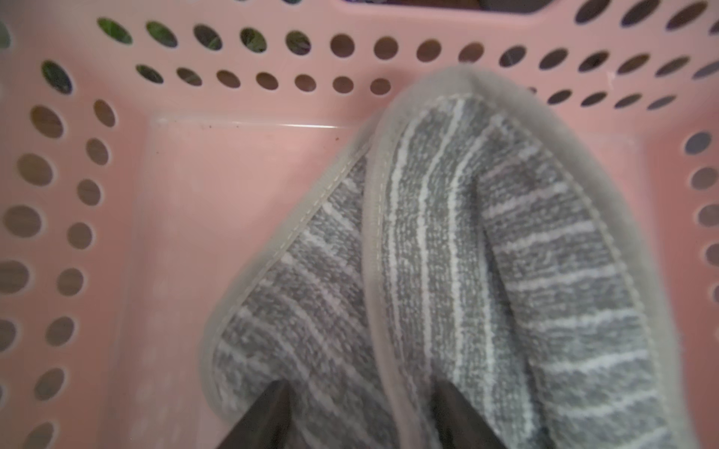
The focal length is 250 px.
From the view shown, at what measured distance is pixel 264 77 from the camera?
0.339 ft

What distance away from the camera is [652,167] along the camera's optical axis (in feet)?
0.420

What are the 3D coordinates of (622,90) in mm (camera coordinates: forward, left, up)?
(106, -111, 57)

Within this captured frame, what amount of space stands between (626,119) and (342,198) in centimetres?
14.1

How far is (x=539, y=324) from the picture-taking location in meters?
0.085

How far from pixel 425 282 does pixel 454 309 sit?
0.047 feet

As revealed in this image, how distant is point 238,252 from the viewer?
0.383 ft

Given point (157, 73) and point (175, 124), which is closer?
point (157, 73)

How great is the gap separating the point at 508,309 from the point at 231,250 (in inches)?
4.70

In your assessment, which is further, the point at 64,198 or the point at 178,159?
the point at 178,159

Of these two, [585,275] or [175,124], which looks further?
[175,124]

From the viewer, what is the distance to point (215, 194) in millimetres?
120

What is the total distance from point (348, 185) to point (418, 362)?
68mm

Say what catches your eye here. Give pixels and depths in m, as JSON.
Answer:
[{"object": "dishcloth", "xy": [506, 272], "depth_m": 0.093}]

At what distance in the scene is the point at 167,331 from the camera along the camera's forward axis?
10.9 centimetres

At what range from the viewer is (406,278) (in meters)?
0.095

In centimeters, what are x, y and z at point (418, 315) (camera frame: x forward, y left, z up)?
(9.3, -2.2, -2.8)

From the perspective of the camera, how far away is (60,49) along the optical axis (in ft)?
0.277
